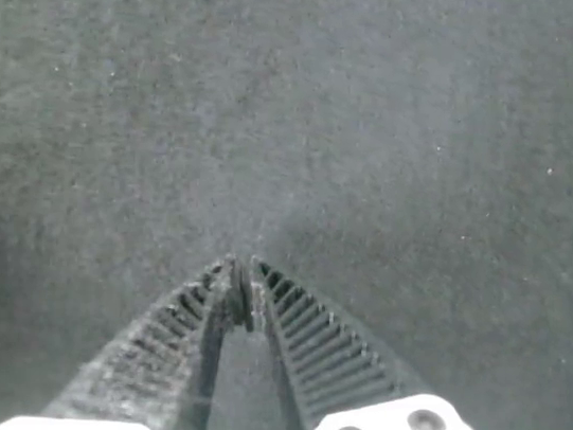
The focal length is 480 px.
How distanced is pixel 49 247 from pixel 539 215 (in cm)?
15.3

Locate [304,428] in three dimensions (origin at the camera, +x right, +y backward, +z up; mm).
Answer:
(3, -80, -35)

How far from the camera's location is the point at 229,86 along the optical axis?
0.152 meters

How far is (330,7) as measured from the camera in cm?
15.6

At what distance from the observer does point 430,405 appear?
8.0cm

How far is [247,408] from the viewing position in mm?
144

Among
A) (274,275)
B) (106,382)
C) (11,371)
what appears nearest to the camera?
(106,382)

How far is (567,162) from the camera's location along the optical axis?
15.6 cm

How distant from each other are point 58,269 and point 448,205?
122 millimetres

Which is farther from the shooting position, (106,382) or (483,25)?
(483,25)

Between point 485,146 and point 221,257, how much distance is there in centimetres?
9.1

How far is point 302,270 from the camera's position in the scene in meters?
0.149

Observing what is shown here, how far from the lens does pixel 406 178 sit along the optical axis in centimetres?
15.3

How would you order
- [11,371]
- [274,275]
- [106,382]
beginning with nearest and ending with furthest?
[106,382] < [274,275] < [11,371]

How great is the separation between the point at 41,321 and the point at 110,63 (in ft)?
0.270

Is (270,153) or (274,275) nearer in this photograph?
(274,275)

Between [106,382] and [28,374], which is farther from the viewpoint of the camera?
[28,374]

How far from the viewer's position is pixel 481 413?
0.148 meters

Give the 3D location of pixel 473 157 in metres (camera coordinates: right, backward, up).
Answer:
(0.060, -0.155, 0.018)

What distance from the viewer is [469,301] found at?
0.495 feet

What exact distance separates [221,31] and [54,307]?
0.329ft

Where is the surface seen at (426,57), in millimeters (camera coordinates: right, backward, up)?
(45, -156, 51)

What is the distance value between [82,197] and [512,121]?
0.453 ft
